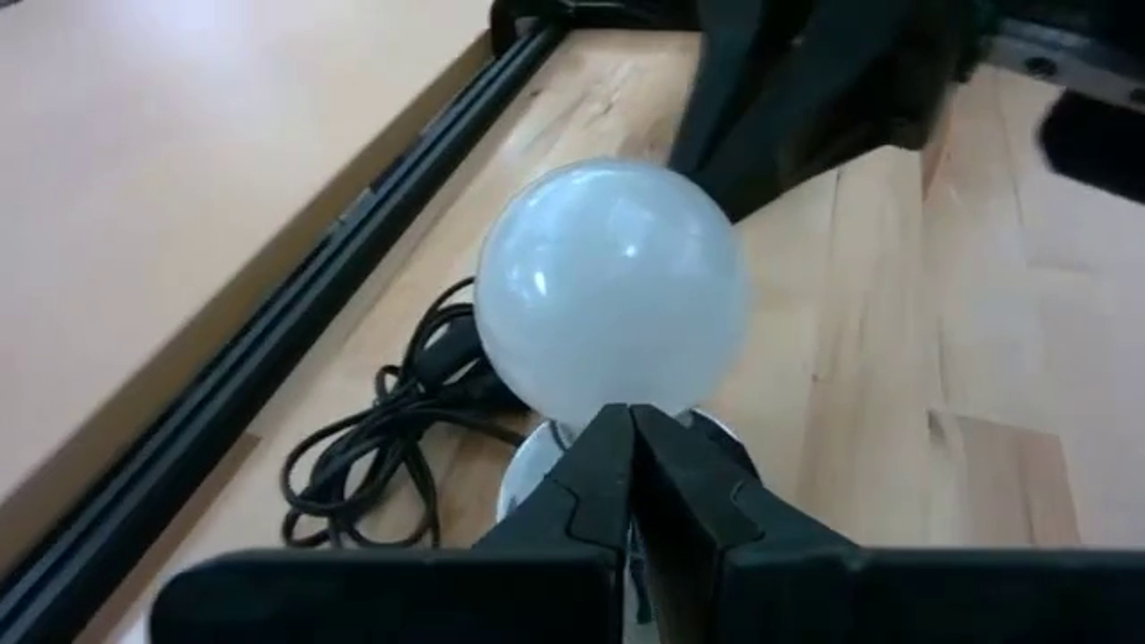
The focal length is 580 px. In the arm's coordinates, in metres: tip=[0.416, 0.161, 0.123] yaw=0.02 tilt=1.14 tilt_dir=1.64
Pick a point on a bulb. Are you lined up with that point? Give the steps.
Bulb: pixel (609, 285)
Where the gripper would land, going straight down: (647, 635)
Offset right in the picture ≈ -0.002 m
Offset up in the picture ≈ 0.022 m
Picture right, in the arm's axes = (cos(yaw), sin(yaw)) = (cos(0.02), sin(0.02)) = (1.000, 0.020)
Picture up, in the arm's axes = (-sin(yaw), cos(yaw)) = (-0.020, 1.000)
Move = offset right · picture right + offset up · picture up = -0.002 · (1.000, 0.020) + 0.022 · (-0.020, 1.000) = (-0.002, 0.022) m
New position = tip + move = (0.416, 0.161) + (-0.002, 0.022) = (0.414, 0.183) m
Distance to move = √((-0.002)² + 0.022²) = 0.022 m
Lined up (within 0.02 m)? 0.022 ≥ 0.02, so no
